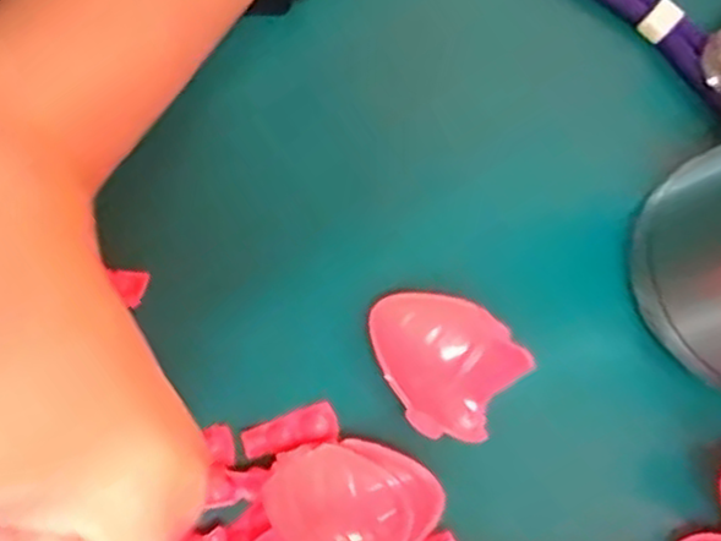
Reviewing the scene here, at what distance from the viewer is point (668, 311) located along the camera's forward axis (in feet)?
0.893

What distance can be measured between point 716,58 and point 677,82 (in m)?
0.015

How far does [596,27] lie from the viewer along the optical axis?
1.023 feet

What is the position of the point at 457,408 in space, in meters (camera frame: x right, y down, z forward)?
(0.026, 0.040, 0.252)

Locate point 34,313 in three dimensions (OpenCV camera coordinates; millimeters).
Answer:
(-61, 8, 147)

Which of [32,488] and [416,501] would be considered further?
[416,501]

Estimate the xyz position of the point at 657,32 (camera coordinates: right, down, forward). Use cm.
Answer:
(9.6, -8.0, 30.8)

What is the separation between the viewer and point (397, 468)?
0.815ft

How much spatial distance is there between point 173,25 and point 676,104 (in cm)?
18.1

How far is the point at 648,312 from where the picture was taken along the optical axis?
0.282m

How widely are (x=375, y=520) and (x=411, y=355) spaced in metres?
0.049

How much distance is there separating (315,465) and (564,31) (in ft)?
0.581

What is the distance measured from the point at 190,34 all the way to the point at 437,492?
0.147 metres

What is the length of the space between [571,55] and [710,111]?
4.8 cm

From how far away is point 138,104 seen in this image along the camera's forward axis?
208 mm

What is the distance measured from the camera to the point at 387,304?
0.253 meters

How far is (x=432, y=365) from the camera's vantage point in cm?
25.7

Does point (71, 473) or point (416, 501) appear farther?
point (416, 501)

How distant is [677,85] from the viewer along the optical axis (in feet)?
1.021

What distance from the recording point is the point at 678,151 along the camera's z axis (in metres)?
0.310
